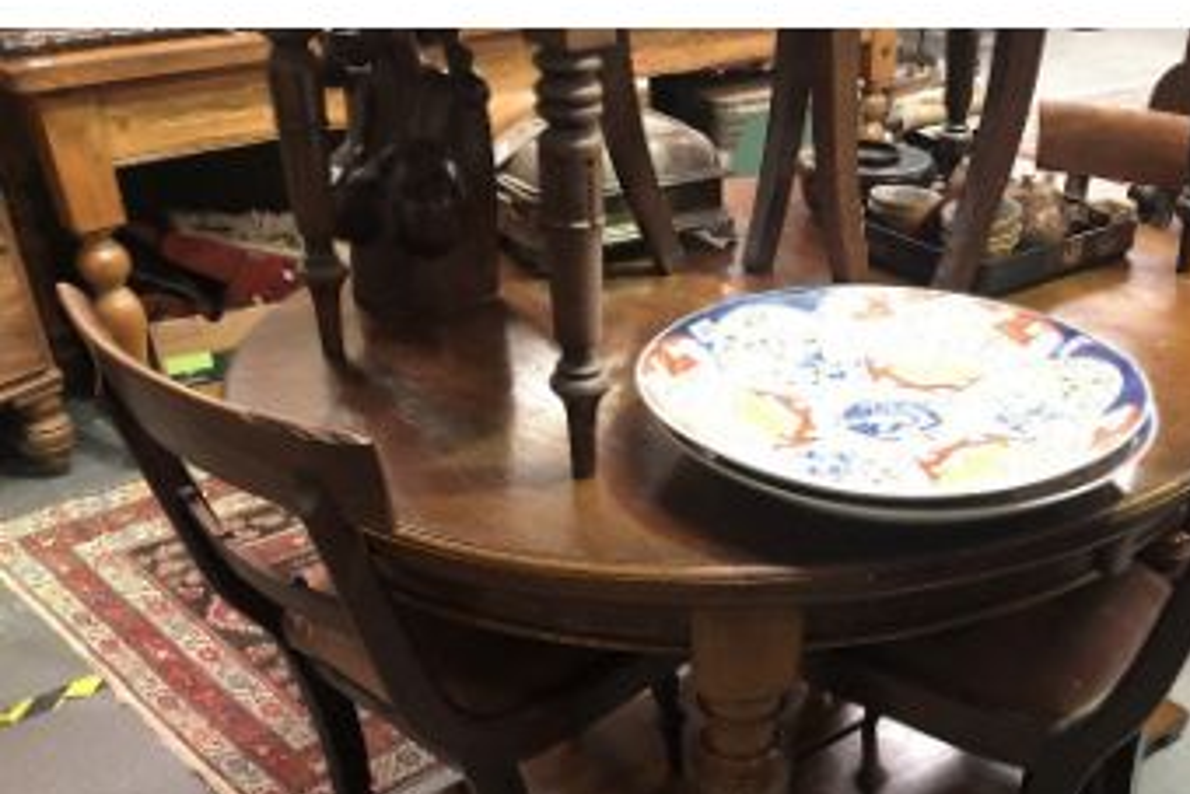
What's the z-distance of the dark wood chair at (1097, 655) from the camera?
Answer:
approximately 1.96 m
From end to end, how long is the decorative ceramic charger at (897, 400)?
Answer:
approximately 0.46 m
